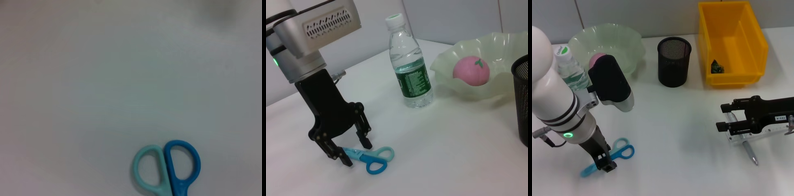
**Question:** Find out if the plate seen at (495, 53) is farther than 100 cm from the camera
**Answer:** No.

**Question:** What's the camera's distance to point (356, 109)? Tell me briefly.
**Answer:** I'd say 37.3 cm.

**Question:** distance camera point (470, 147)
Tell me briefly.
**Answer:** 35.6 cm, roughly.

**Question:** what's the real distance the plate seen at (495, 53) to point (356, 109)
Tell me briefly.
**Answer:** Close to 33.7 cm.

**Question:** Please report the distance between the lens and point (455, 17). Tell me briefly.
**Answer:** 66.6 cm or so.

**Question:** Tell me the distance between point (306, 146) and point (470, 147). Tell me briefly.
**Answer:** About 32.1 cm.

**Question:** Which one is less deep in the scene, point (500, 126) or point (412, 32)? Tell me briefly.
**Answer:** That would be point (500, 126).

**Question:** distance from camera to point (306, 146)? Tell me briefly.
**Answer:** Approximately 49.9 cm.

